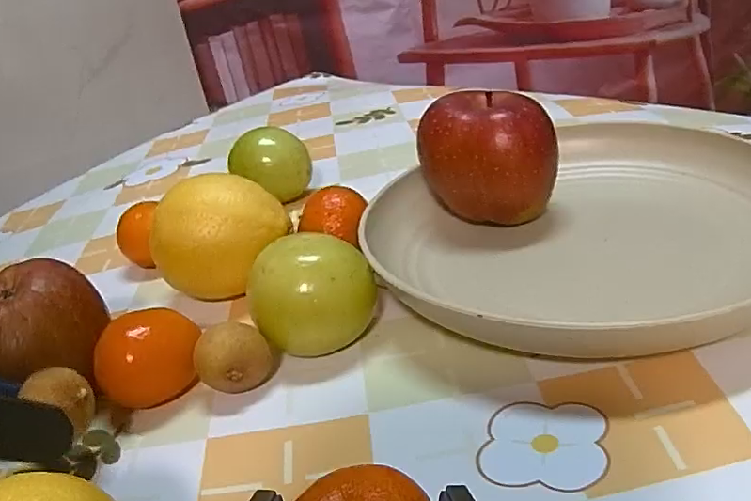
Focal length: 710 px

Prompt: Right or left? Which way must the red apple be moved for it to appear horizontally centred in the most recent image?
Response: left

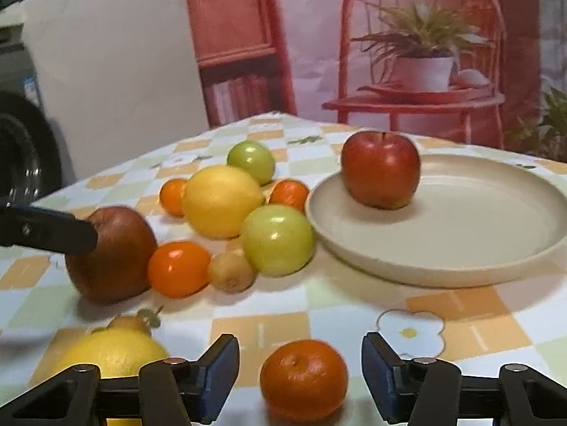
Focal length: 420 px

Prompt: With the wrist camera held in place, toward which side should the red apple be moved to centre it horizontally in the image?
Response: left

